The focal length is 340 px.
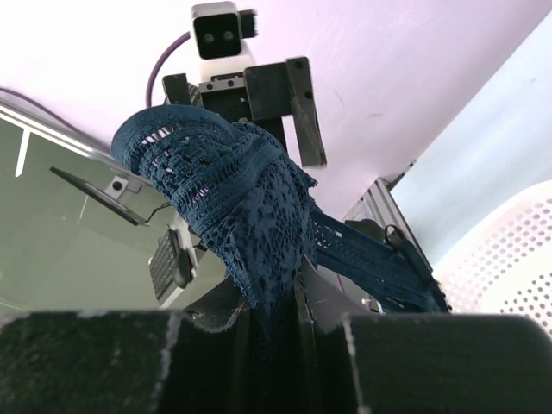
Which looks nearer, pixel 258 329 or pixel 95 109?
pixel 258 329

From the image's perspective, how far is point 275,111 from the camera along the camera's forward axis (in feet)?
1.046

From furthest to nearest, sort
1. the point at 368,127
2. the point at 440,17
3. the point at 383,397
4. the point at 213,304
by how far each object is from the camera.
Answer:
1. the point at 368,127
2. the point at 440,17
3. the point at 213,304
4. the point at 383,397

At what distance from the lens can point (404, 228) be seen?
70.7cm

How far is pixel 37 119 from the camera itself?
0.772m

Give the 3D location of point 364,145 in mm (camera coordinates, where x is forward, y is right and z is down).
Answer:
(831, 218, -146)

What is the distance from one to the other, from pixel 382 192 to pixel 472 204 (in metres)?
0.276

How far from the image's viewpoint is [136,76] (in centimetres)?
72.4

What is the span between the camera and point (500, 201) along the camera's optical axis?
52.5 centimetres

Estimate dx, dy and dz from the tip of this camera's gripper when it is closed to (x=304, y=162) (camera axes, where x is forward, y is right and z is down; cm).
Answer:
(16.5, 2.8, -5.6)

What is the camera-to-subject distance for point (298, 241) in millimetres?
115

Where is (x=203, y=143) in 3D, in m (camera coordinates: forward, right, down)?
(0.102, -0.022, -0.018)

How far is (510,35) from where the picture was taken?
688mm

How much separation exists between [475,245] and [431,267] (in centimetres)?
17.1

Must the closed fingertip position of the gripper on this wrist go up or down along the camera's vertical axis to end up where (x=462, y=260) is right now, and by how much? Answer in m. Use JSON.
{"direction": "down", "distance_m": 0.058}

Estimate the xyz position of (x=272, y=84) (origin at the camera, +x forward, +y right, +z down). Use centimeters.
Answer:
(31.6, -0.3, -11.2)

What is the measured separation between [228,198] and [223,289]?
2.5 cm

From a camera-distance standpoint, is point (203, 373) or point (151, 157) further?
point (151, 157)

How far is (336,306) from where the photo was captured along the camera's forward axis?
79 mm

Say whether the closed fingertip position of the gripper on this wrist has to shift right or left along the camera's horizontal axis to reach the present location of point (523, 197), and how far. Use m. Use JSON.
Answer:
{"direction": "right", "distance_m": 0.294}

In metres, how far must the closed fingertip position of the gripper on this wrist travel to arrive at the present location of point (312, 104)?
0.196

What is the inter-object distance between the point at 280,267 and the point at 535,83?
0.682 metres

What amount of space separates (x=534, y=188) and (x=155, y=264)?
0.962 meters

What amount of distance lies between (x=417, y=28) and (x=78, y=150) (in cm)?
80.7

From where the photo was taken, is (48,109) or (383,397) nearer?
(383,397)

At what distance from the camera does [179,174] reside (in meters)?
0.095

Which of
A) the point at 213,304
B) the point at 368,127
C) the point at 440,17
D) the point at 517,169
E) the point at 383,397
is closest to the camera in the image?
the point at 383,397
